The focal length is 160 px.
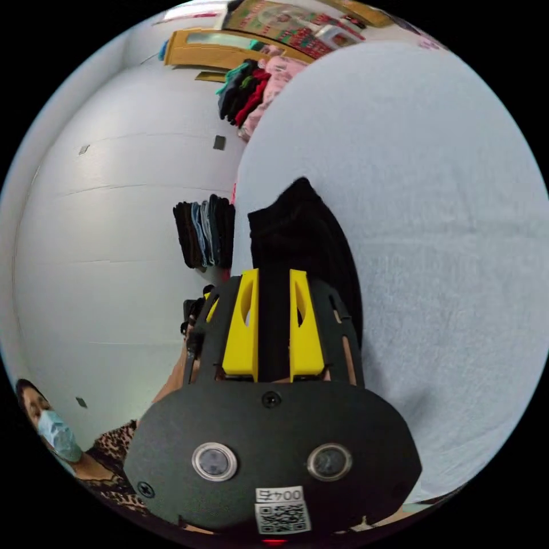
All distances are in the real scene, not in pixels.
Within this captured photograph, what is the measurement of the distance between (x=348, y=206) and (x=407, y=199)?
6.9 cm

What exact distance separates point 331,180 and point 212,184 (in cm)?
99.7

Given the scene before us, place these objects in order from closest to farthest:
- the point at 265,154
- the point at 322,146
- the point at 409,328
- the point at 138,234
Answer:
the point at 409,328 → the point at 322,146 → the point at 265,154 → the point at 138,234

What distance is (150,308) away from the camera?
749mm

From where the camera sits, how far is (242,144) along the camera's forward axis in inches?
37.59

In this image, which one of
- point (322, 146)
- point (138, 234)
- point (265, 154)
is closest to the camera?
point (322, 146)

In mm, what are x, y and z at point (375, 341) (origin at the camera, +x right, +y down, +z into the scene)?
(99, 61, 134)

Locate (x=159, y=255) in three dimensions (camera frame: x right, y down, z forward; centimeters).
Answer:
(-67.2, -14.1, 77.5)

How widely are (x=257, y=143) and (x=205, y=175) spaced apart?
63.8 cm

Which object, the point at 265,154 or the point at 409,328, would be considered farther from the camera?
the point at 265,154

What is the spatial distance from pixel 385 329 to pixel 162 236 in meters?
1.050

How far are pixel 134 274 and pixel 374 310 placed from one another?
107.4 cm

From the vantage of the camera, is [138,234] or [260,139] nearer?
[260,139]

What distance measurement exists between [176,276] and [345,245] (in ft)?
3.057

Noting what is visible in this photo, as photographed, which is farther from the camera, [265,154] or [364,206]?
[265,154]

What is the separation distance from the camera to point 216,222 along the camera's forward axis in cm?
60.6

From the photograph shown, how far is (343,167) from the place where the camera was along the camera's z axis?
0.518 ft

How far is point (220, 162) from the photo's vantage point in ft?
2.946

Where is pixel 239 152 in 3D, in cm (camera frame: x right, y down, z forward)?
(-27.1, -95.9, 95.4)

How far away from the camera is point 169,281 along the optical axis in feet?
2.645

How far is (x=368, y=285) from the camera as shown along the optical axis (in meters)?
0.144

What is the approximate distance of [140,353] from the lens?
0.702 m

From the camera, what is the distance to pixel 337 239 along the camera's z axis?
16.6 centimetres
